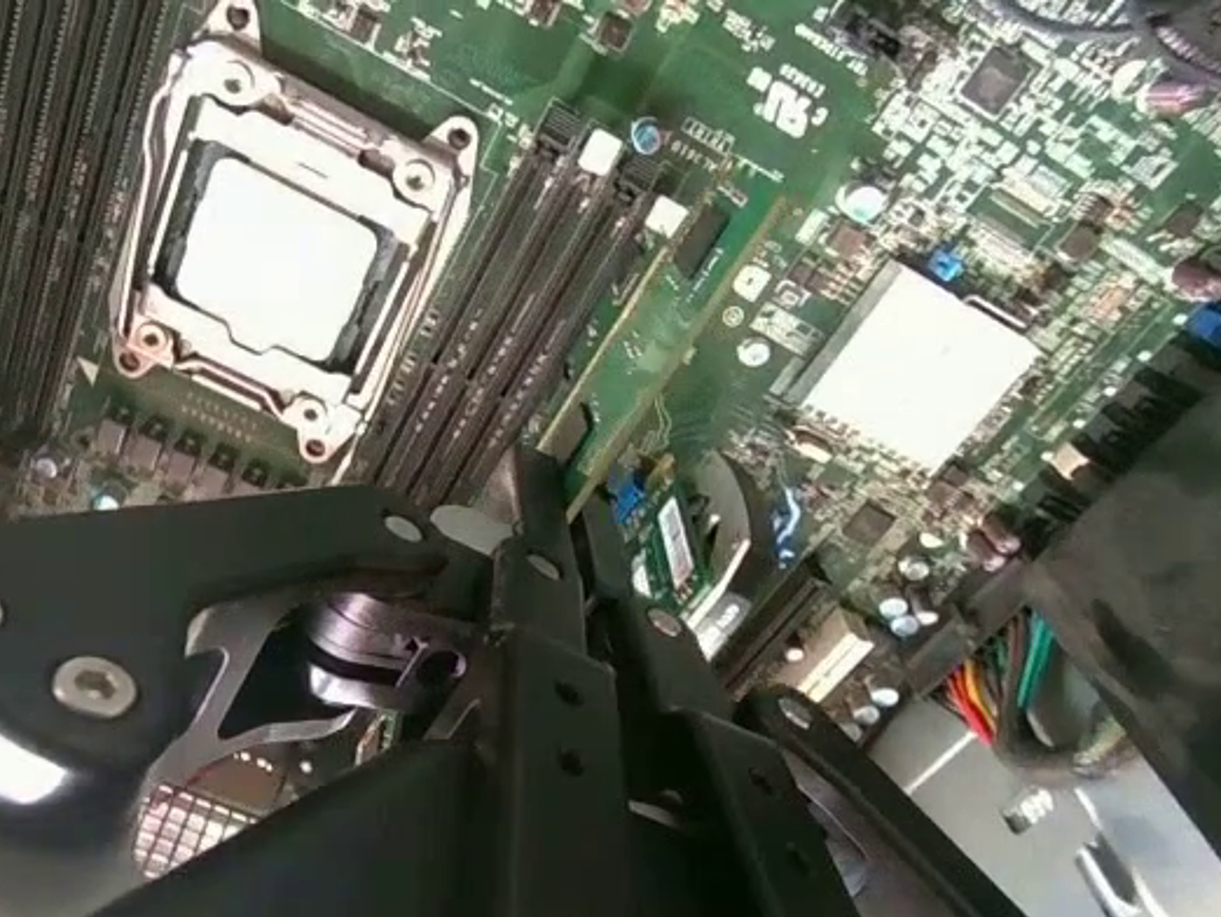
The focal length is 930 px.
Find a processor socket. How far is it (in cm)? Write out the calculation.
Position in the image: (295, 228)
Edge pixels: (143, 170), (427, 303)
Span in pixels = √((427 - 143)² + (303 - 170)²) = 314 px
Actual span ≈ 7.7 cm
Distance from the camera = focal length · actual span / span in pixels = 930 · 7.7 / 314 = 22.8 cm
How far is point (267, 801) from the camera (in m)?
0.313
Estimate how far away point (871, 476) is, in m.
0.268
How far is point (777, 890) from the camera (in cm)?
8.0
